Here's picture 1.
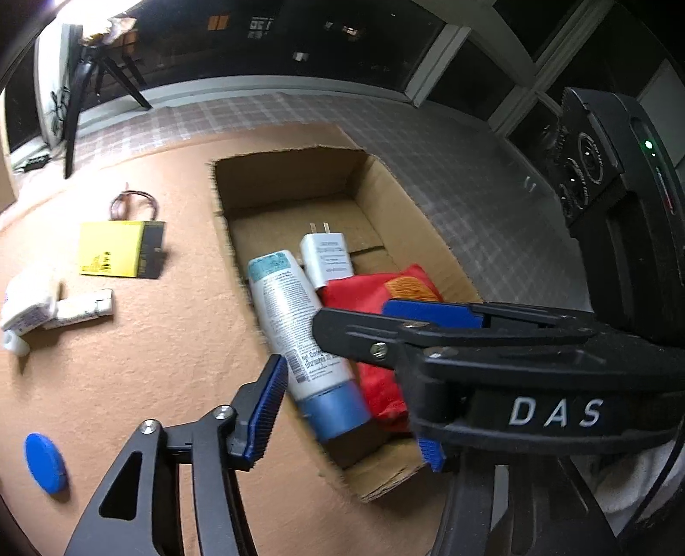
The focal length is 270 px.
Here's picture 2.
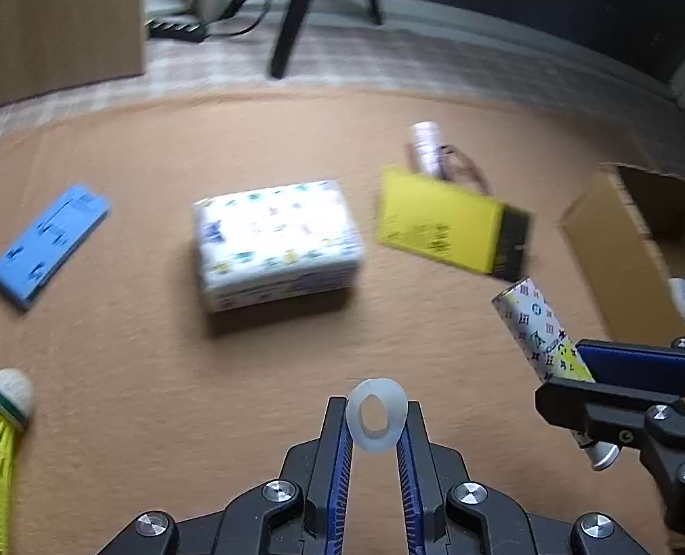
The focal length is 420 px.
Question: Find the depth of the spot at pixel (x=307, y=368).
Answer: 18.9 cm

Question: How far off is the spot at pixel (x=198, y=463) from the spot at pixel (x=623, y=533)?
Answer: 15.6 cm

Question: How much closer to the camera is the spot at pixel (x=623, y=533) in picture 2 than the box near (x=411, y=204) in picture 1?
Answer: 18.7 cm

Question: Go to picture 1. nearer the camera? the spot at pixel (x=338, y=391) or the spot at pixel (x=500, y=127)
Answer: the spot at pixel (x=338, y=391)

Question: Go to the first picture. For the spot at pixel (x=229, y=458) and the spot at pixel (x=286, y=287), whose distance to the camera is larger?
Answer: the spot at pixel (x=286, y=287)

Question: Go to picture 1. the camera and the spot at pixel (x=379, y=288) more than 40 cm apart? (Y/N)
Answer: N

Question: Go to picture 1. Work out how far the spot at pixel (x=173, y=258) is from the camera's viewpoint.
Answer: 19.5 cm

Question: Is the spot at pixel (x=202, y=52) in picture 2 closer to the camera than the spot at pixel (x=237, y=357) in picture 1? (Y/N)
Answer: N

